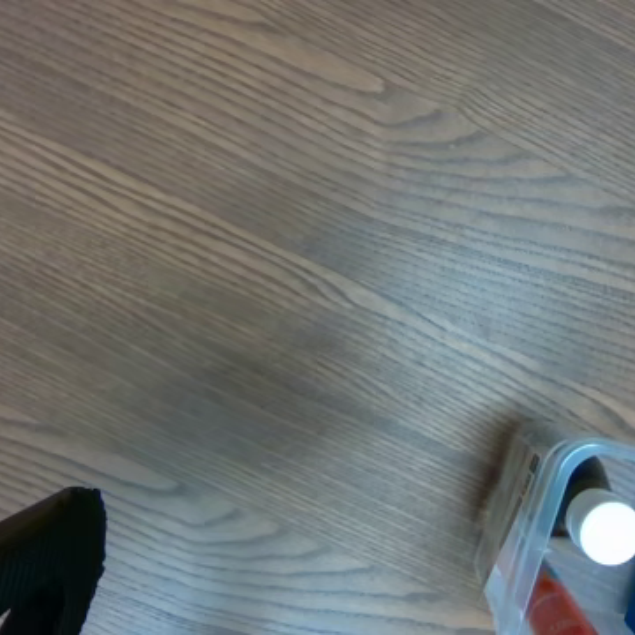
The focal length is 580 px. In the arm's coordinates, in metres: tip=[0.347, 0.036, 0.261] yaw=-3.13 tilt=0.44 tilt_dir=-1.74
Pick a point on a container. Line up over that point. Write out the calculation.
Container: pixel (528, 487)
Going straight down, the gripper lands at: (339, 364)
Gap right in the picture ≈ 0.096 m
Gap up in the picture ≈ -0.056 m
Picture right, in the arm's axes = (cos(yaw), sin(yaw)) = (cos(-3.13), sin(-3.13)) = (-1.000, -0.012)
Picture up, in the arm's axes = (-sin(yaw), cos(yaw)) = (0.012, -1.000)
Move = gap right · picture right + gap up · picture up = 0.096 · (-1.000, -0.012) + (-0.056) · (0.012, -1.000) = (-0.097, 0.055) m
Target = tip + move = (0.347, 0.036) + (-0.097, 0.055) = (0.250, 0.091) m
Distance to move = √((-0.097)² + 0.055²) = 0.112 m
Lined up already (within 0.02 m)? 0.112 ≥ 0.02, so no
